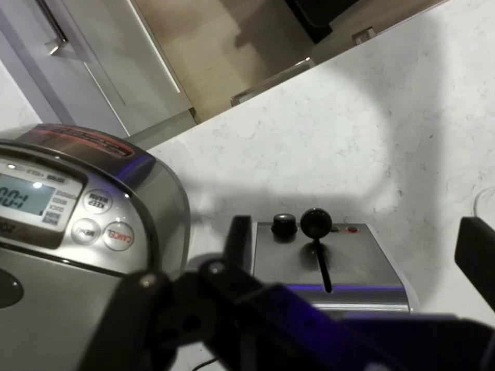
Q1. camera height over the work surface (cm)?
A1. 44.6

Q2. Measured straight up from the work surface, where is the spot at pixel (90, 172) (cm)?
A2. 14.8

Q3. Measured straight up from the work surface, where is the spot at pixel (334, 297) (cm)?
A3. 16.7

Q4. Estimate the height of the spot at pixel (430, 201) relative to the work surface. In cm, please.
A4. 0.0

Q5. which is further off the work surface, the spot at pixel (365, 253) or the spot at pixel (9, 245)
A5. spot at pixel (9, 245)

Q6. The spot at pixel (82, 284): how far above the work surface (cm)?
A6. 18.9

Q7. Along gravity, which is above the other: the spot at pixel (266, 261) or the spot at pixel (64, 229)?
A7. spot at pixel (64, 229)

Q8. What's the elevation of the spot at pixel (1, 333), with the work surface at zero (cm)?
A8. 19.6

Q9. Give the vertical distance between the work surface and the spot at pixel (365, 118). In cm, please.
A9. 0.0

